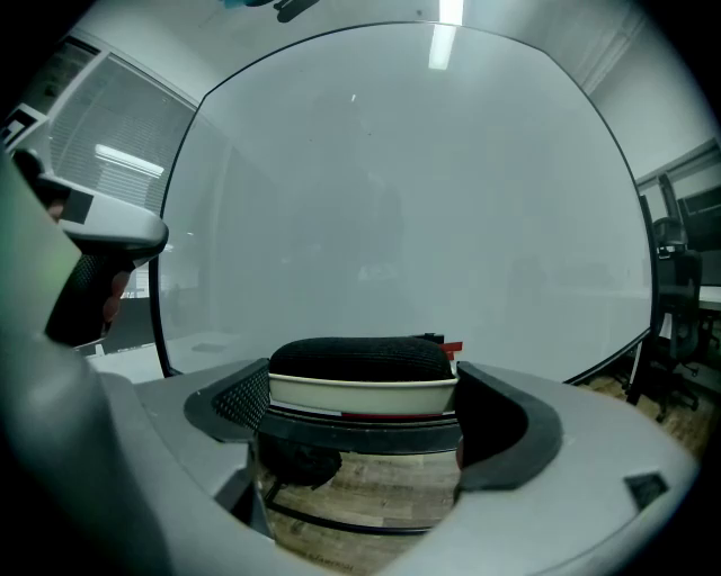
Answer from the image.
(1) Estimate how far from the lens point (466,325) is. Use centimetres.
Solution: Around 13.8 cm.
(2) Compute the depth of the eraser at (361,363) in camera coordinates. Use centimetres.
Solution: Close to 8.0 cm.
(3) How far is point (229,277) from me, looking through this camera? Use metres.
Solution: About 0.184 m from the camera.
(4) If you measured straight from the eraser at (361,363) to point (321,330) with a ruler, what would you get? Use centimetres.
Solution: About 9.1 cm apart.
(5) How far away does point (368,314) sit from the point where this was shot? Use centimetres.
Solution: I'd say 15.4 cm.
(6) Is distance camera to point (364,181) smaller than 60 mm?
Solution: nope
